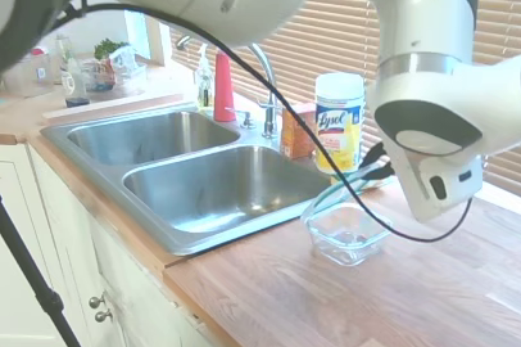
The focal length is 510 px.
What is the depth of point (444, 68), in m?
0.470
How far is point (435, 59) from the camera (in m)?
0.470
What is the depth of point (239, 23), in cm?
34.1
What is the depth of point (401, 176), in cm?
69.0
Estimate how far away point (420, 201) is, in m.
0.674
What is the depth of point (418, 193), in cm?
67.1
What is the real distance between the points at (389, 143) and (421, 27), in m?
0.220
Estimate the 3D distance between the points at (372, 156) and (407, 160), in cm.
8.5
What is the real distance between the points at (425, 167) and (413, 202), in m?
0.084
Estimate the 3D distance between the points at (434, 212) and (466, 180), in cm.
5.8
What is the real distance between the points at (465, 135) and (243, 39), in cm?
24.2
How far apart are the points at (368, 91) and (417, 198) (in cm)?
15.7
